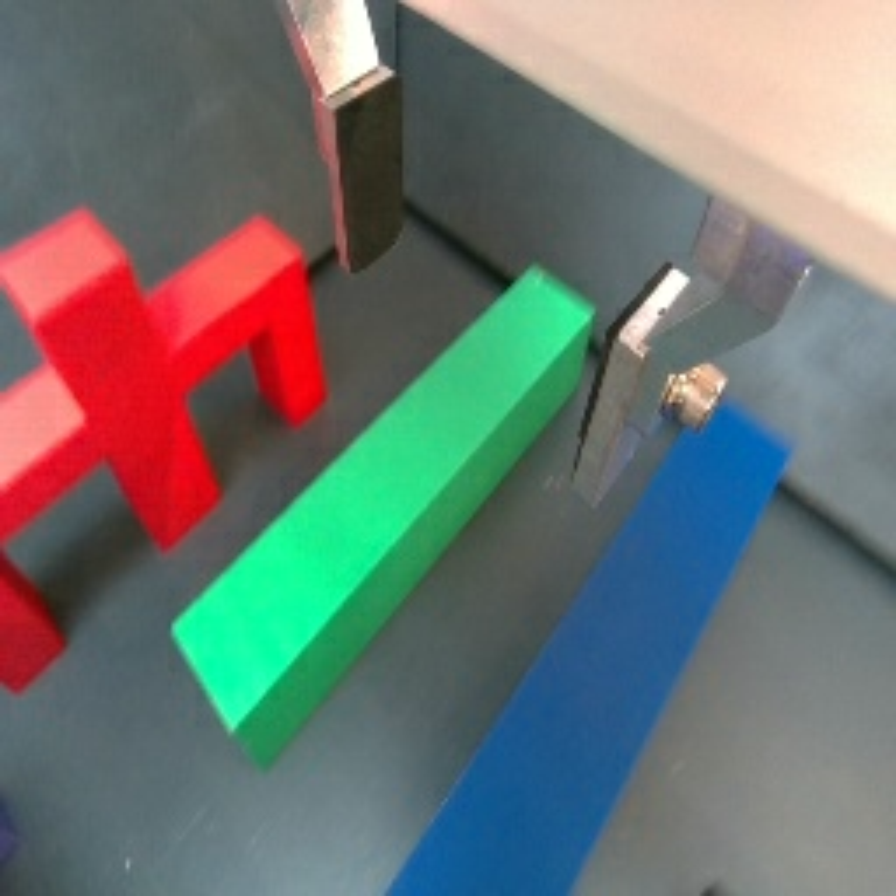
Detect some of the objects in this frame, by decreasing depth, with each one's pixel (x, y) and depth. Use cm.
1. red block structure: [117, 379]; 18.7 cm
2. green rectangular block: [295, 610]; 18.5 cm
3. blue rectangular block: [526, 813]; 15.5 cm

